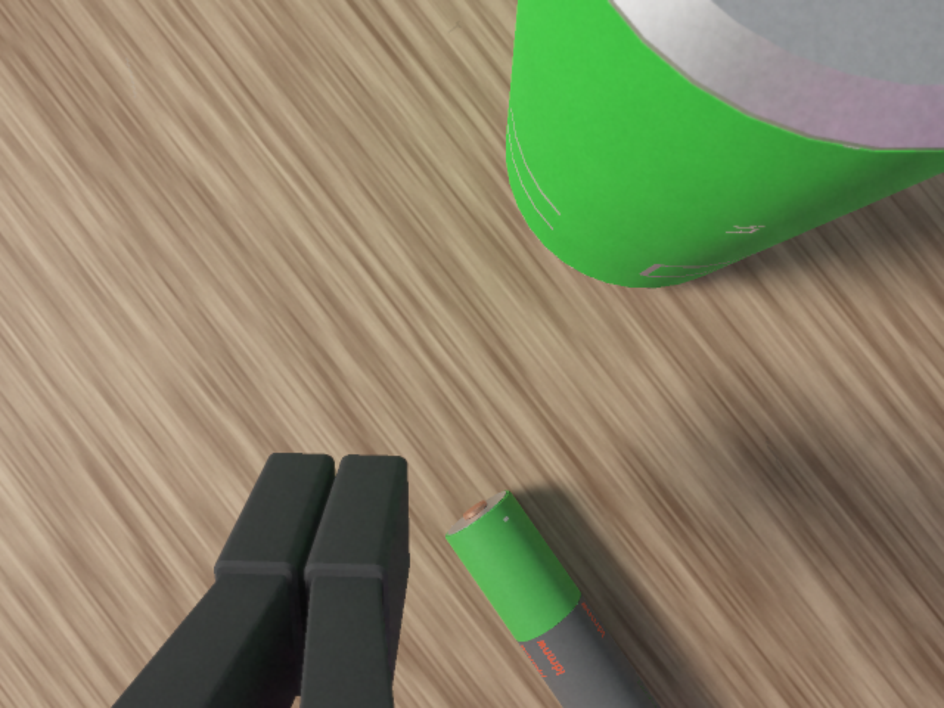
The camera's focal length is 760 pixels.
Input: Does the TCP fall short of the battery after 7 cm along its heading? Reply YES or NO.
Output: NO
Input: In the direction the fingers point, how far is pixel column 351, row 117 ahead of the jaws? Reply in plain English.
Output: Close to 9.7 cm.
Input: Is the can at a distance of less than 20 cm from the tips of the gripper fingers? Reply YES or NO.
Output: YES
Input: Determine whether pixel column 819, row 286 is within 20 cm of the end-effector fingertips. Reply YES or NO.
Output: YES
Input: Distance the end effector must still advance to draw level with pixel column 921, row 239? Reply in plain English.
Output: Around 8.5 cm forward.
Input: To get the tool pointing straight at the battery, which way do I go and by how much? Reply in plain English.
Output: Move the gripper 3.5 cm to the right and 4.8 cm down.
